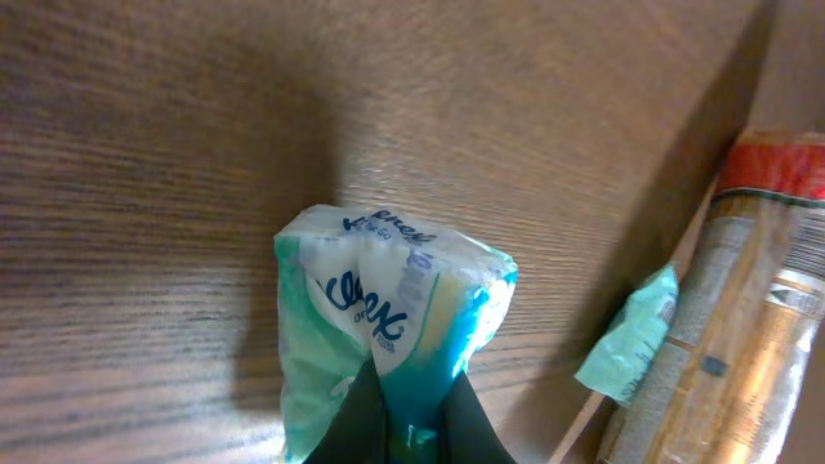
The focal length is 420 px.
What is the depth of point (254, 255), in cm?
10.2
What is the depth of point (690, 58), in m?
0.220
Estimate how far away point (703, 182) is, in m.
0.290
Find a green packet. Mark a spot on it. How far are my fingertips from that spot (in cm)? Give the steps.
Where the fingertips would meet: pixel (407, 383), depth ≈ 9.5 cm
Green packet: pixel (611, 373), depth ≈ 23.6 cm
Forward = object depth - fingertip depth = 23.6 - 9.5 = 14.1 cm
Right of the fingertips ≈ 11.5 cm
Down from the fingertips ≈ 4.6 cm
Straight-line distance = √(forward² + right² + down²) = √(14.1² + 11.5² + 4.6²) = 18.8 cm
